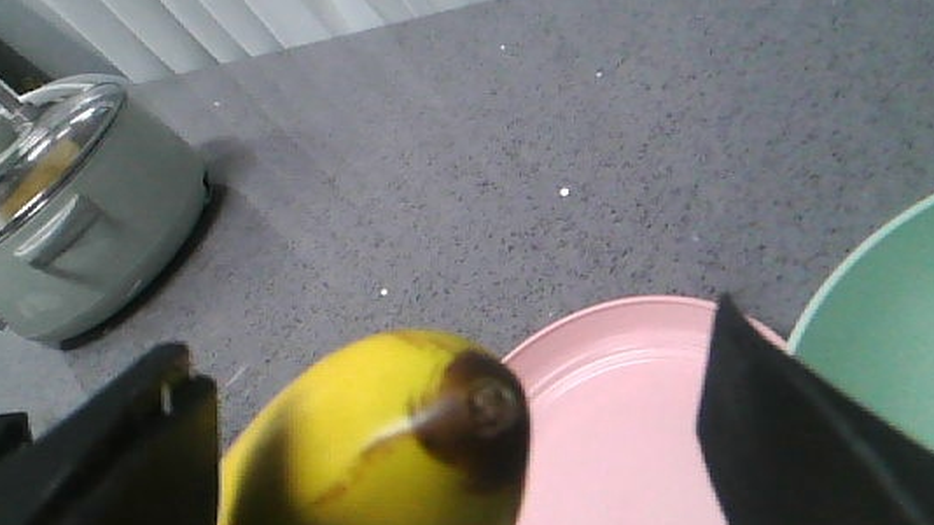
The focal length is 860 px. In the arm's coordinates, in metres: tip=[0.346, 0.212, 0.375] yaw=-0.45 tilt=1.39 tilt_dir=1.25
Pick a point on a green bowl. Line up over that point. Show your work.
Green bowl: pixel (901, 329)
Where the gripper would land: (457, 398)
Error right in the picture: about 0.058 m
Error up in the picture: about 0.137 m
Picture right, in the arm's axes = (cos(yaw), sin(yaw)) = (cos(-0.45), sin(-0.45)) = (0.900, -0.435)
Picture up, in the arm's axes = (-sin(yaw), cos(yaw)) = (0.435, 0.900)
Move = error right * picture right + error up * picture up = 0.058 * (0.900, -0.435) + 0.137 * (0.435, 0.900) = (0.112, 0.098) m
New position = tip + move = (0.346, 0.212) + (0.112, 0.098) = (0.458, 0.310) m
Distance to move = sqrt(0.112^2 + 0.098^2) = 0.149 m
Lined up already (within 0.02 m)? 0.149 >= 0.02, so no
